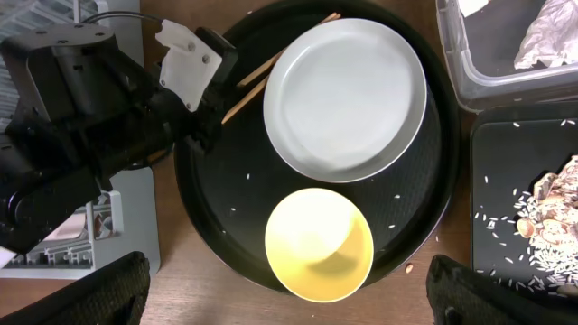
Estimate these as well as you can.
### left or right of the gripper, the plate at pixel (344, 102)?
Right.

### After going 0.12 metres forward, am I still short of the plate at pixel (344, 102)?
Yes.

